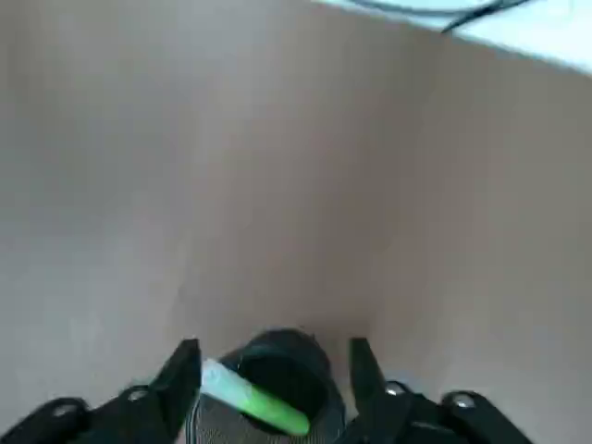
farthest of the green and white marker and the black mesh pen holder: black mesh pen holder
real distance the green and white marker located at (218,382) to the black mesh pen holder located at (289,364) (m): 0.050
